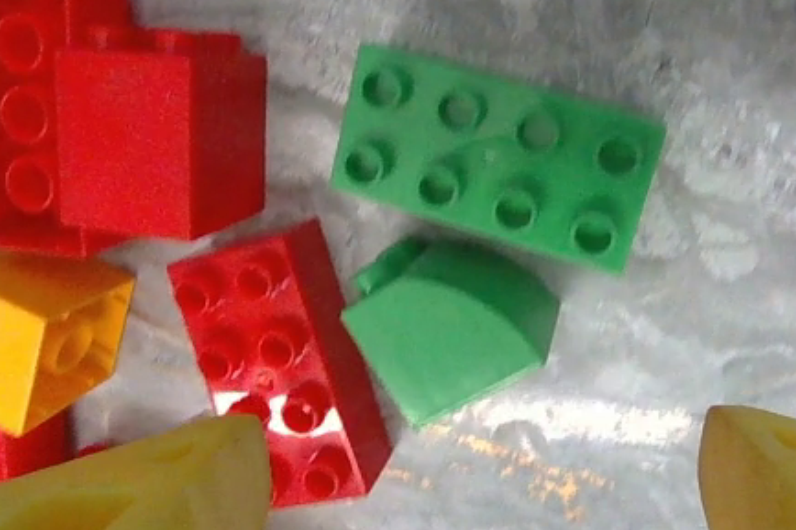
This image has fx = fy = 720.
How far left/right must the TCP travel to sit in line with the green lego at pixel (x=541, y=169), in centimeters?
From here, 1.2 cm right.

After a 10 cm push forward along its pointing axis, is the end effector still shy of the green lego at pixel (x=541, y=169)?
No

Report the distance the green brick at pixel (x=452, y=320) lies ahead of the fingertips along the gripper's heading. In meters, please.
I'd say 0.043 m.

